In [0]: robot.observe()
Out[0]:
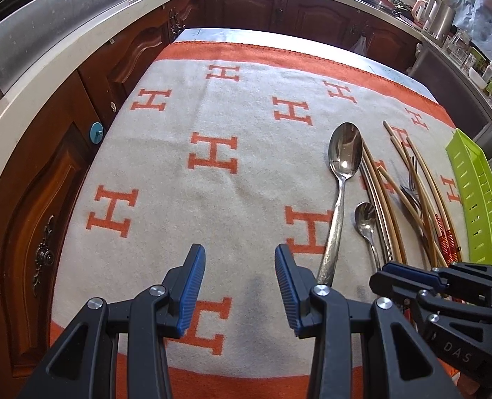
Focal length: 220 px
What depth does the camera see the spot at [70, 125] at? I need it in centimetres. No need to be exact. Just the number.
22
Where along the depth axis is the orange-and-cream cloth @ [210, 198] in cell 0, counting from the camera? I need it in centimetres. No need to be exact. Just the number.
18
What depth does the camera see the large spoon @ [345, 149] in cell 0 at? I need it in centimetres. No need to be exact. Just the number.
20
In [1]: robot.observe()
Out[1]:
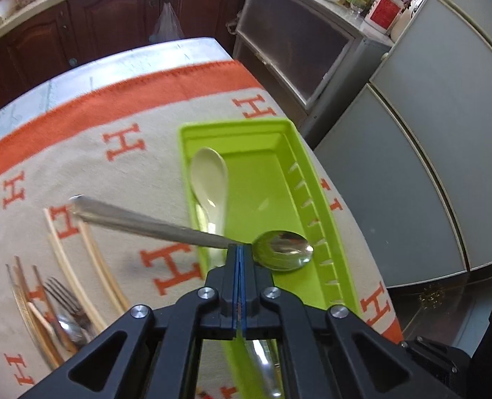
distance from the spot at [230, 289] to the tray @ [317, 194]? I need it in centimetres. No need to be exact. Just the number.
14
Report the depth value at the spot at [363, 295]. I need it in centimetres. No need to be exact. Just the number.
21
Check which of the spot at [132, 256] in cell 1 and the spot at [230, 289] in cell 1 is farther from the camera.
spot at [132, 256] in cell 1
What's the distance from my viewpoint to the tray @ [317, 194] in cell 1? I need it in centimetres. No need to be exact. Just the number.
19
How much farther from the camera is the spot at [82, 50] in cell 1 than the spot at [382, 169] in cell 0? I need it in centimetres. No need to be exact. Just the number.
32
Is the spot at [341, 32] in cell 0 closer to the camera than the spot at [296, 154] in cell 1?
nope
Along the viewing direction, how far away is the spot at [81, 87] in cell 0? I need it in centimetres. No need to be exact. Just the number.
21
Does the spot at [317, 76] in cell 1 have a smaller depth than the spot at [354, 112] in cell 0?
nope
